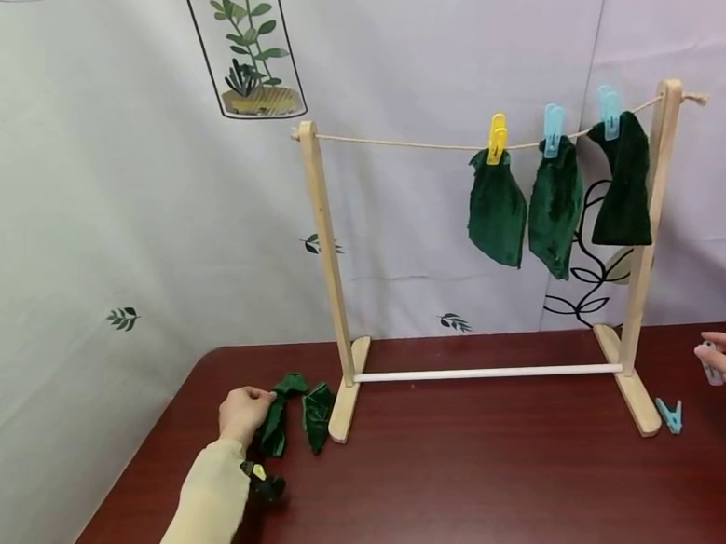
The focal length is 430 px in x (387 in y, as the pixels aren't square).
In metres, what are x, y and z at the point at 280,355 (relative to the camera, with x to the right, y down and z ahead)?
(-0.160, 0.182, 0.868)

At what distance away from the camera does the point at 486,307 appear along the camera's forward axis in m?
0.71

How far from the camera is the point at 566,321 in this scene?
2.325ft

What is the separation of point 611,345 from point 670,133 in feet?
1.37

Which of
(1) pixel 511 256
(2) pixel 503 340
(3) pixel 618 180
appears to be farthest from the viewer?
(2) pixel 503 340

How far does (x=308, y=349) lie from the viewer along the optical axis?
886 mm

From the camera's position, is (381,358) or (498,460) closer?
(498,460)

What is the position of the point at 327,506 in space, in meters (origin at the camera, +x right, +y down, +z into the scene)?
(-0.043, 0.322, 0.545)

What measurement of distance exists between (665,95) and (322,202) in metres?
0.36

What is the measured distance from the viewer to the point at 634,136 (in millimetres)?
396

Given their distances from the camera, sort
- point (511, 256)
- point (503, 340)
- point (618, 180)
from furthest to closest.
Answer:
point (503, 340) → point (511, 256) → point (618, 180)

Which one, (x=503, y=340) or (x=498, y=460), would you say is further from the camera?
(x=503, y=340)

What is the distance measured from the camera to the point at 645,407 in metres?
0.54

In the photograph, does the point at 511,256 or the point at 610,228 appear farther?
the point at 511,256

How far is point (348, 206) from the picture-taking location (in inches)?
24.67

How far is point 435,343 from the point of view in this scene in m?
0.77

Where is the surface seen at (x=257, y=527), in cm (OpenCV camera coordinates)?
(-12.2, 33.4, 52.9)

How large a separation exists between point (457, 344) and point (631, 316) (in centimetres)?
30.1

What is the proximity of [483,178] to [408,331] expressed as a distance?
0.39 meters

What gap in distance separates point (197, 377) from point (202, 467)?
0.32 metres

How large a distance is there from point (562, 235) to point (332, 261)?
277 mm

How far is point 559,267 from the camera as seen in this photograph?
1.608 ft

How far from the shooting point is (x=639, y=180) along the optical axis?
41.2 centimetres
